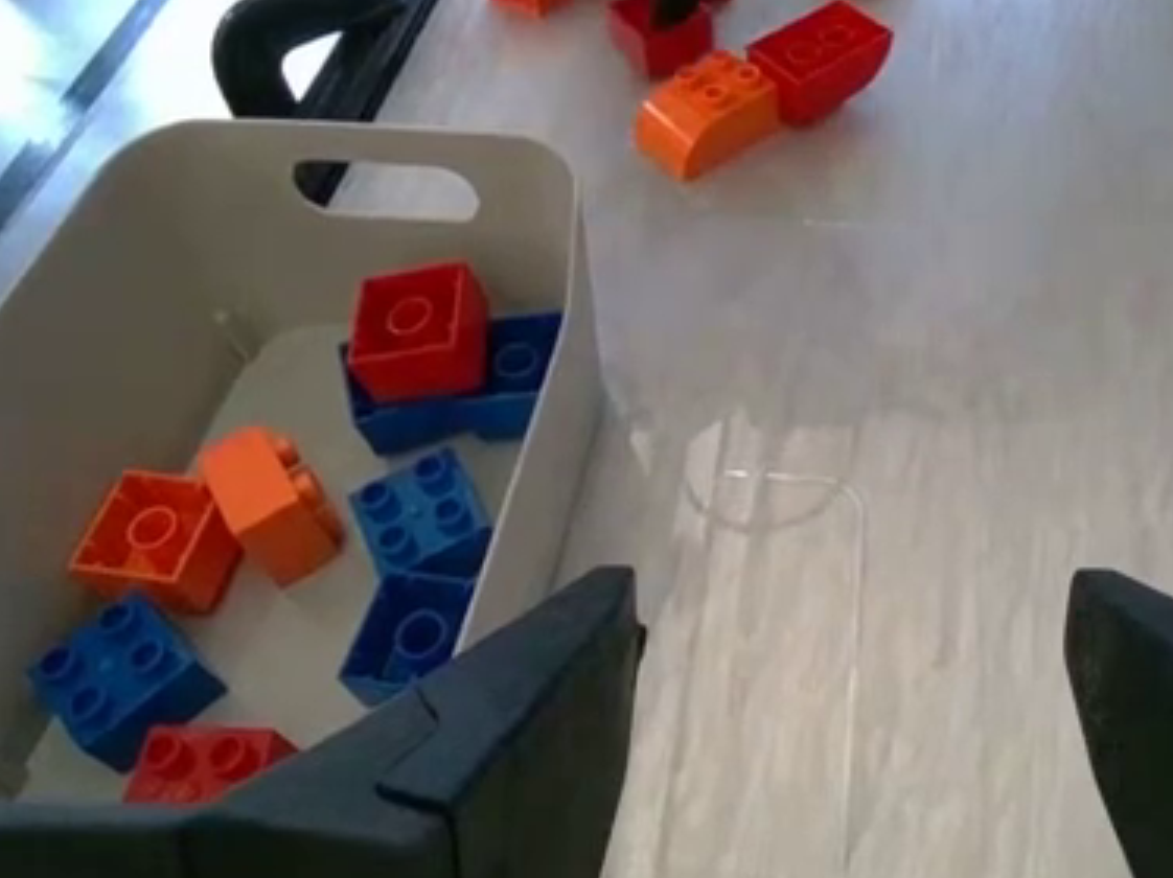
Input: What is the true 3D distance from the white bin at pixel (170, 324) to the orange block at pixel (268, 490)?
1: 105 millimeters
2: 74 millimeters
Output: 2
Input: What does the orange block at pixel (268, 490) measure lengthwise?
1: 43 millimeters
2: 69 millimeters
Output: 1
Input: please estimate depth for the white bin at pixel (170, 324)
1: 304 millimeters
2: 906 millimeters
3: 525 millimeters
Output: 1
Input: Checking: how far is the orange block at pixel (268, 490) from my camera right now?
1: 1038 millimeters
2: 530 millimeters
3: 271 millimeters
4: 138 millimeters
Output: 3
